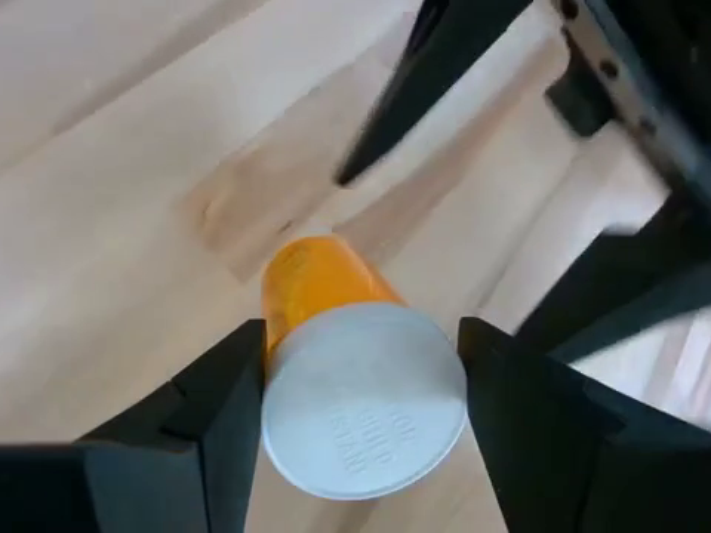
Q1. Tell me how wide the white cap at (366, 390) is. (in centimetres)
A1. about 4.0 centimetres

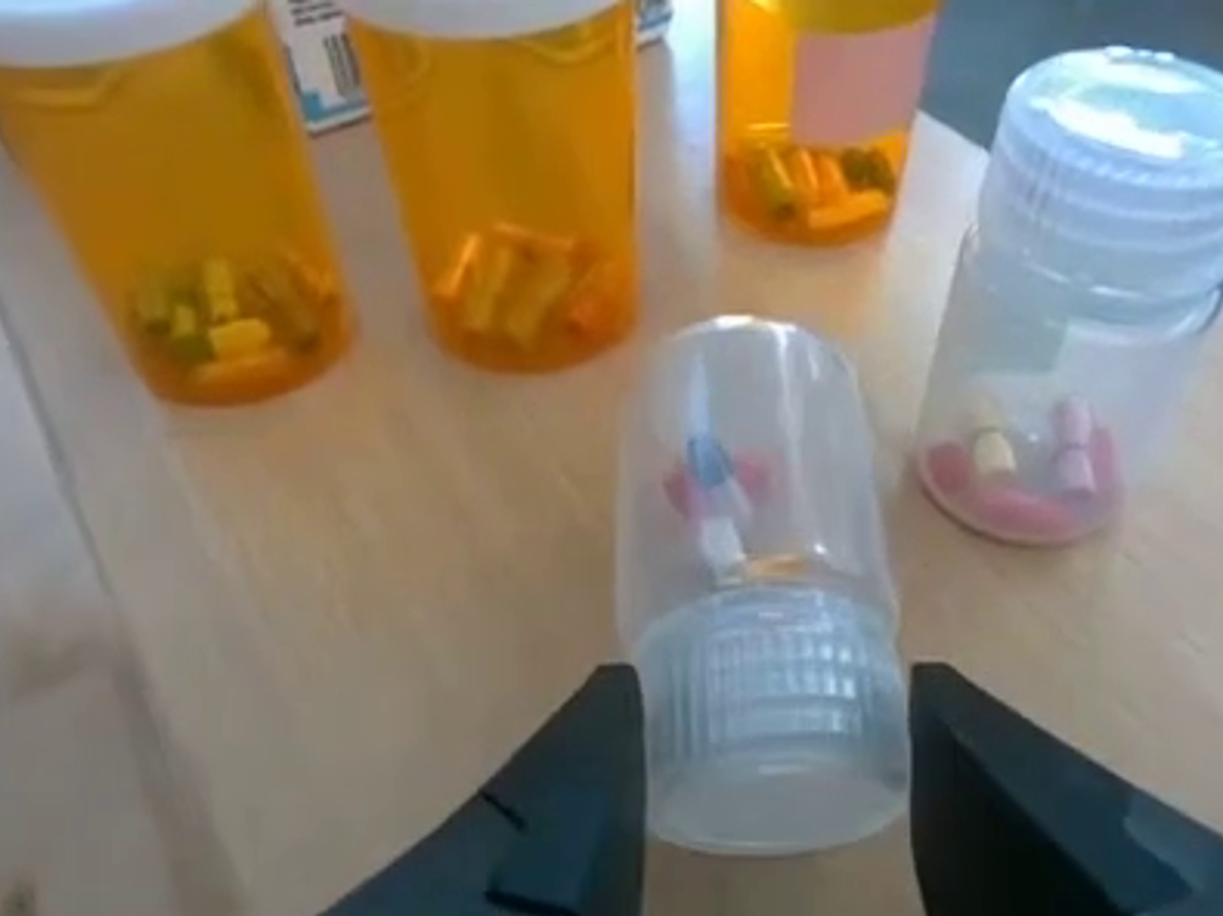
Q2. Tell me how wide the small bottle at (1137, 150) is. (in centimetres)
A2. about 3.2 centimetres

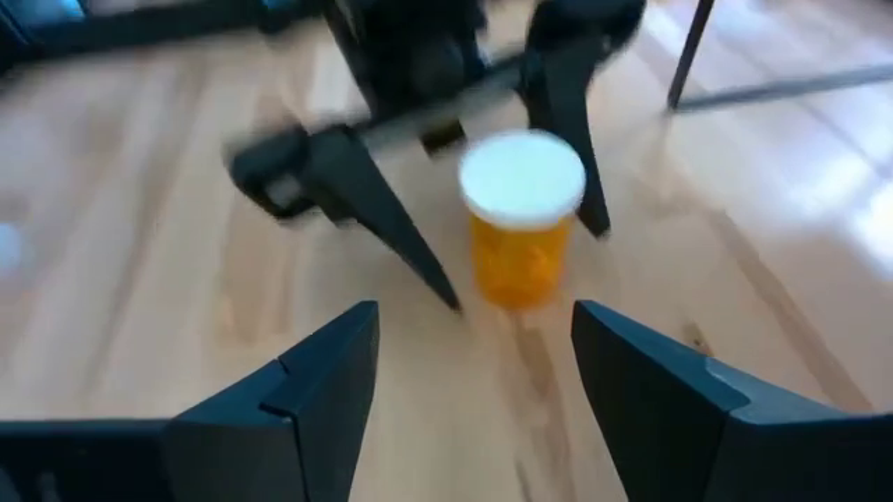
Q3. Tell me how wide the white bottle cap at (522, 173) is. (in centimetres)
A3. about 4.5 centimetres

